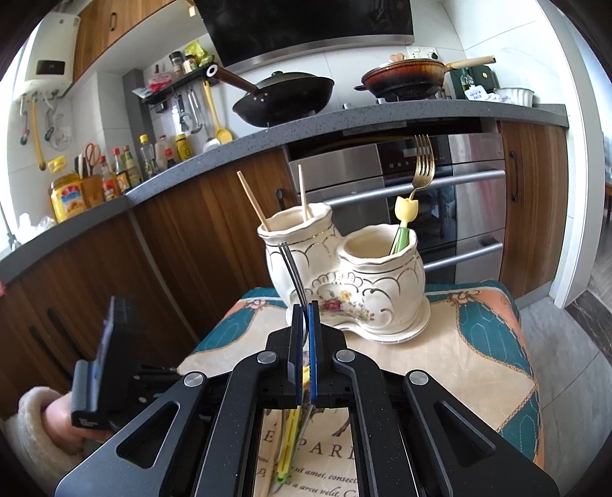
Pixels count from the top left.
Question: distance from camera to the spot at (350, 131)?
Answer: 55.4 centimetres

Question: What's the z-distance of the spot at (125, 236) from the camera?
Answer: 51.1 centimetres

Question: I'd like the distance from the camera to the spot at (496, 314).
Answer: 21.3 centimetres

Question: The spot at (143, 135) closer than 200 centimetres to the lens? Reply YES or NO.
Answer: YES

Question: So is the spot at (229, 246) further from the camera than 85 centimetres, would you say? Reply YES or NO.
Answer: NO

